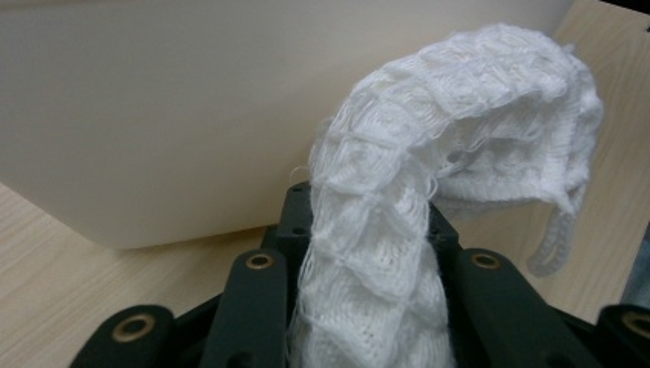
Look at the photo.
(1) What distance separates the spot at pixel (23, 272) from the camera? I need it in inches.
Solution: 7.6 inches
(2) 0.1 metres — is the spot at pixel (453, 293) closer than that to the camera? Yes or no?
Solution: yes
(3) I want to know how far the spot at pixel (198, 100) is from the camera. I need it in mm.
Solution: 94 millimetres
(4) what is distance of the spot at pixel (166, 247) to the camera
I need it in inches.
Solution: 7.9 inches
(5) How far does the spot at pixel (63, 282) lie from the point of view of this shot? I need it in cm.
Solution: 18.9 centimetres
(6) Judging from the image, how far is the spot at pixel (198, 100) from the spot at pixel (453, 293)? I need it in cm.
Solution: 8.3 centimetres
